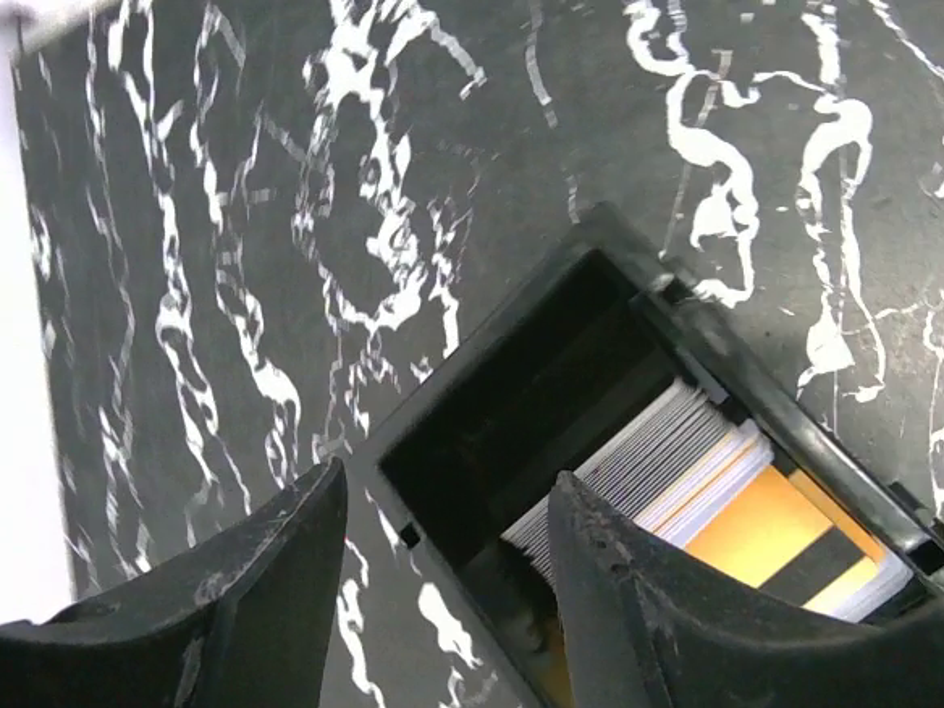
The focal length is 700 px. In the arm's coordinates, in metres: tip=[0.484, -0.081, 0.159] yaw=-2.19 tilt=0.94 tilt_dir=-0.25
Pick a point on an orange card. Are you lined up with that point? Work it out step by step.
Orange card: pixel (770, 526)
Spot straight below the gripper: (593, 436)
Offset right in the image ≈ 0.063 m
Offset up in the image ≈ -0.019 m
Image right, in the arm's axes = (cos(yaw), sin(yaw)) = (cos(-2.19), sin(-2.19)) = (-0.580, -0.814)
Image up, in the arm's axes = (-sin(yaw), cos(yaw)) = (0.814, -0.580)
Move = offset right × image right + offset up × image up = 0.063 × (-0.580, -0.814) + (-0.019) × (0.814, -0.580) = (-0.052, -0.040) m
Goal = tip + move = (0.484, -0.081) + (-0.052, -0.040) = (0.432, -0.121) m
Length of the move = √((-0.052)² + (-0.040)²) = 0.066 m
Lined up (within 0.02 m)? 0.066 ≥ 0.02, so no
